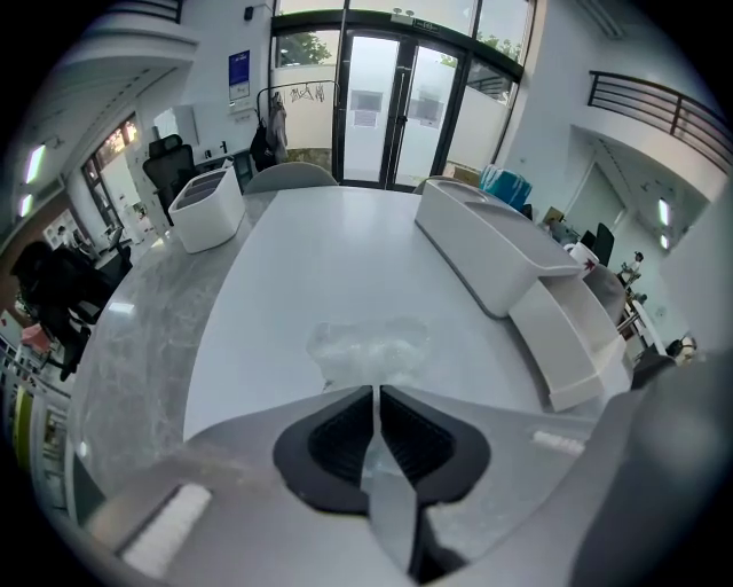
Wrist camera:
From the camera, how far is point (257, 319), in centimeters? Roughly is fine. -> 16
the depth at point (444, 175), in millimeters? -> 2132
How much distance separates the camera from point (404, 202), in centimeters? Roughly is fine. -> 39
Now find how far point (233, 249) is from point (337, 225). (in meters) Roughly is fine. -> 0.18
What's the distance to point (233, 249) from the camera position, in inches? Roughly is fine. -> 9
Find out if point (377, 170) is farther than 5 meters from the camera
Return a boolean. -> false
